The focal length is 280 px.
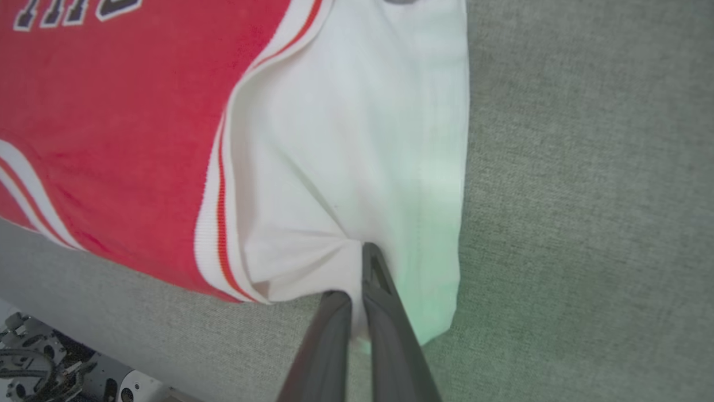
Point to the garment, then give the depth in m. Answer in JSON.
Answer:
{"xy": [116, 127], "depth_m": 0.117}

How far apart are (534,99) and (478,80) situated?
0.069ft

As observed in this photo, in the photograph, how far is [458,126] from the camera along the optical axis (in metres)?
0.101

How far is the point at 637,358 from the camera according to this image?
3.82 inches

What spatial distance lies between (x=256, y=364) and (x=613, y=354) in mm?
143

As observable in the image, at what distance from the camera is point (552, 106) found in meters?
0.101

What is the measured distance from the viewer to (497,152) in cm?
10.3

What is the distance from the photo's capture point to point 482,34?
0.340ft

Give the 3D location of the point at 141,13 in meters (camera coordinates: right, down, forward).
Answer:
(-0.096, -0.084, 0.121)

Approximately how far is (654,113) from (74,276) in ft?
0.871

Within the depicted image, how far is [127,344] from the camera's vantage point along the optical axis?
136 mm

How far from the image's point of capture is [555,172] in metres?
0.100

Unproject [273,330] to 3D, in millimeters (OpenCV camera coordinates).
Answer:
(-36, 56, 123)

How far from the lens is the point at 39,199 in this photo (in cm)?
11.8

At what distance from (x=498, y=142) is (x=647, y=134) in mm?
52
